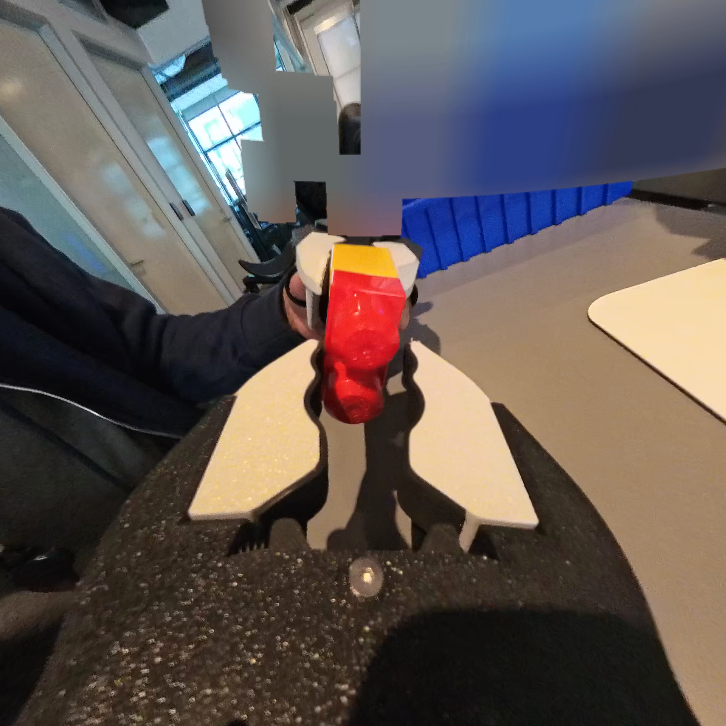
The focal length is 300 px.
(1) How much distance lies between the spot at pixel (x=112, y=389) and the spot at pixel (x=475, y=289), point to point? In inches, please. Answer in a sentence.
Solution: A straight line from the spot at pixel (x=112, y=389) to the spot at pixel (x=475, y=289) would be 16.2 in long.
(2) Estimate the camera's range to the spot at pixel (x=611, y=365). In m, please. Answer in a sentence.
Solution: The spot at pixel (x=611, y=365) lies at roughly 0.209 m from the camera.
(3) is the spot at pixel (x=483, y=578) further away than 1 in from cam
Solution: yes
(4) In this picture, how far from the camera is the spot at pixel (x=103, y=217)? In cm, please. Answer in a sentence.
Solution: From the viewpoint of this photo, the spot at pixel (x=103, y=217) is 212.8 cm away.
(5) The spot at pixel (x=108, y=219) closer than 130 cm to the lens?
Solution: no
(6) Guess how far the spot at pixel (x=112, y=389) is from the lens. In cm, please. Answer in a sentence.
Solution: From the lens, the spot at pixel (x=112, y=389) is about 31.3 cm away.
